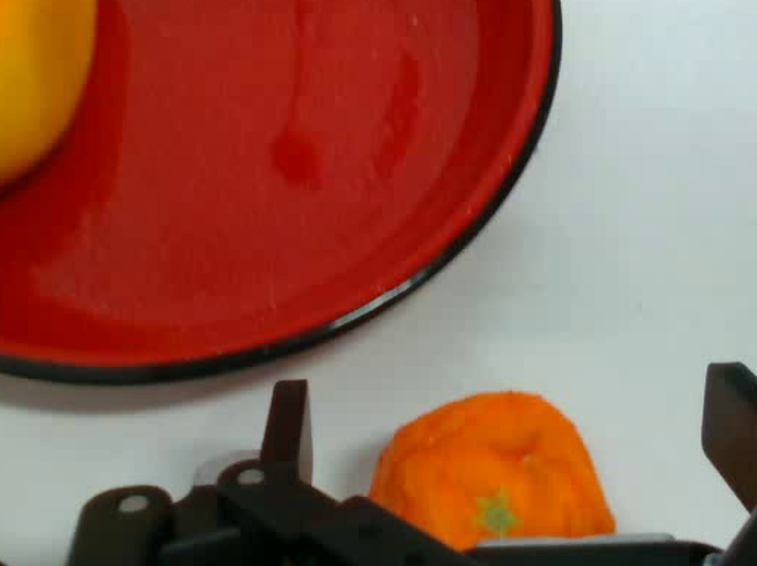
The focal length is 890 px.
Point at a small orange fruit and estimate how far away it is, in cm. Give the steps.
Position in the image: (492, 466)
Opposite edges: (373, 482), (589, 459)
Size in the image = √((589 − 373)² + (482 − 459)²) = 217 px
Real size ≈ 4.8 cm
Distance = focal length × real size / size in the image = 890 × 4.8 / 217 = 19.7 cm
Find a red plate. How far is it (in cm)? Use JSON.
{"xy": [310, 115], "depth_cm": 28.7}
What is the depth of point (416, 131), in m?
0.282
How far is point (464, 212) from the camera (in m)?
0.244
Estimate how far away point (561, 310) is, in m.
0.263
